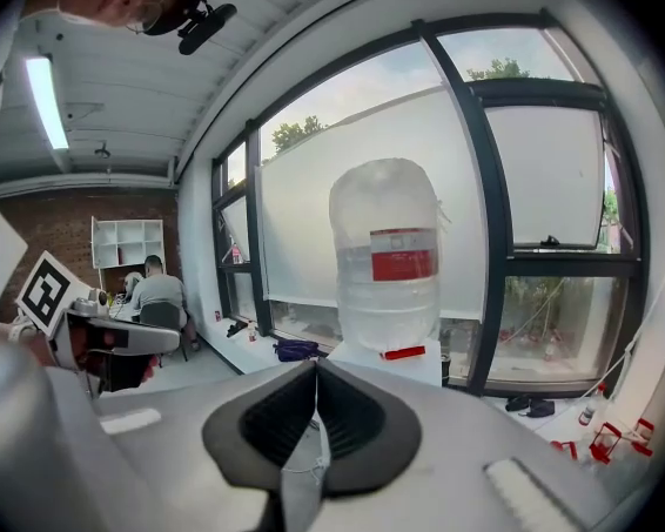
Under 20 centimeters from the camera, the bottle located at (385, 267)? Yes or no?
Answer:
No.
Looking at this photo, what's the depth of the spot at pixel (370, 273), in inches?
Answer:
About 13.7 inches.
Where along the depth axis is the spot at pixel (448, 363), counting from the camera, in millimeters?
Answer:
About 695 millimeters.
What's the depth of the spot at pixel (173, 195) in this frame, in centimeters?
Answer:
About 225.5 centimeters.
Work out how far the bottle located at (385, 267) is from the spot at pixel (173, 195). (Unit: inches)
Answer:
About 142.5 inches.
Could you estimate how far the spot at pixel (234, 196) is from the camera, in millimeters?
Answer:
About 1696 millimeters.
